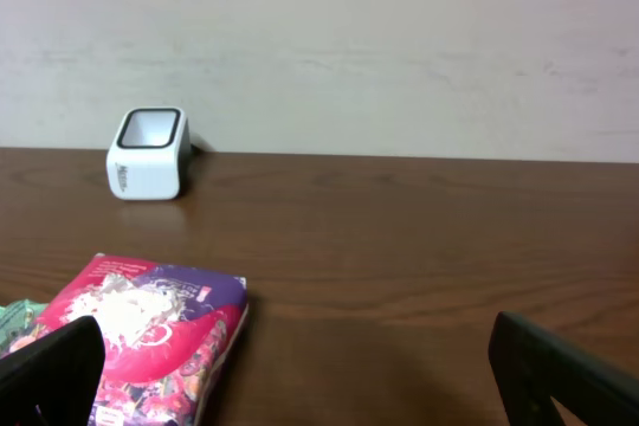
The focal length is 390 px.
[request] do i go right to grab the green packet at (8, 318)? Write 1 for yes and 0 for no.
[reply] 0
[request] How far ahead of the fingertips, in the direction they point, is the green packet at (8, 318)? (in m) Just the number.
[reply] 0.143
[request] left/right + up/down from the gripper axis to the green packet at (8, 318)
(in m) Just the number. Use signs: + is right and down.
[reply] (-0.204, 0.113)
